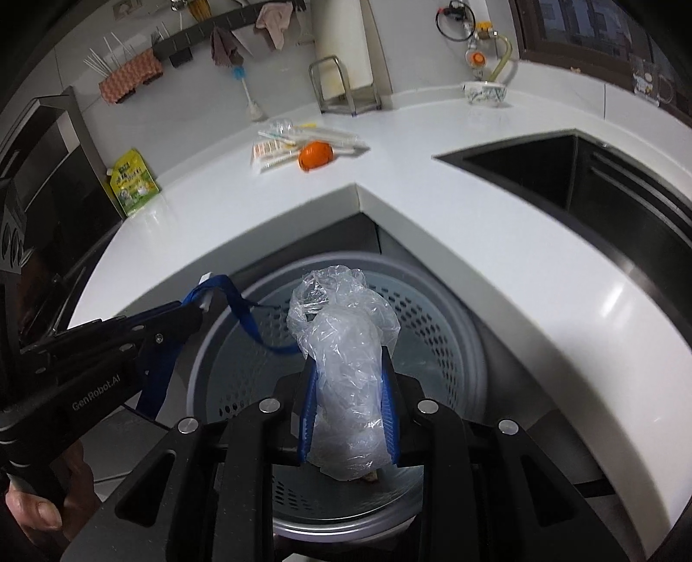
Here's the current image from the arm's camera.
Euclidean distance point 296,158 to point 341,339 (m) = 0.335
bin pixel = 437,302
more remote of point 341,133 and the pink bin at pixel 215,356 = not in this picture
